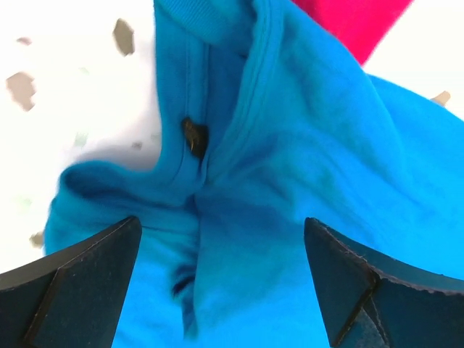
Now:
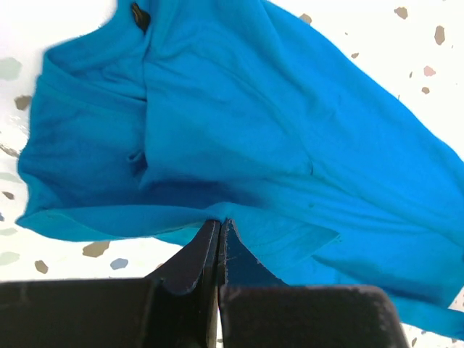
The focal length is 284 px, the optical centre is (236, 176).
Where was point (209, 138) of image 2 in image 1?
[276, 268]
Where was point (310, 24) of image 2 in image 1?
[445, 105]
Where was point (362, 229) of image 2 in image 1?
hidden
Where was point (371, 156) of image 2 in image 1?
out of view
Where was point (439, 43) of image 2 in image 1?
out of view
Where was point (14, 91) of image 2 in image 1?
[28, 228]
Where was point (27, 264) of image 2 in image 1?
out of view
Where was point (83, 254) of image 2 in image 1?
out of view
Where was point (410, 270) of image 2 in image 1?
out of view
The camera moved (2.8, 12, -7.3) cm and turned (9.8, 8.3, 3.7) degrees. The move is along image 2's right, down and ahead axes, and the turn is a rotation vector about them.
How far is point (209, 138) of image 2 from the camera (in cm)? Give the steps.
Same point in image 1: (276, 268)
Lens distortion: small
Corrected for the turn = (276, 268) rotated by (-9.8, -8.3, -3.7) degrees = (244, 322)
Parallax in y = 322 - 138 = 184 px
Pixels from centre = 322 - 176 = 146 px
Depth = (focal length × move down - pixels from centre × move ahead) / parallax = (284 × 12 - 146 × (-7.3)) / 184 = (3408 - (-1065.8)) / 184 = 4473.8 / 184 = 24.3 cm
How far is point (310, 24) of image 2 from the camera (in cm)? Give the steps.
Same point in image 1: (445, 105)
Lens distortion: small
Corrected for the turn = (445, 105) rotated by (-9.8, -8.3, -3.7) degrees = (380, 148)
Parallax in y = 148 - 24 = 124 px
Pixels from centre = 148 - 176 = -28 px
Depth = (focal length × move down - pixels from centre × move ahead) / parallax = (284 × 12 - (-28) × (-7.3)) / 124 = (3408 - 204.4) / 124 = 3203.6 / 124 = 25.8 cm
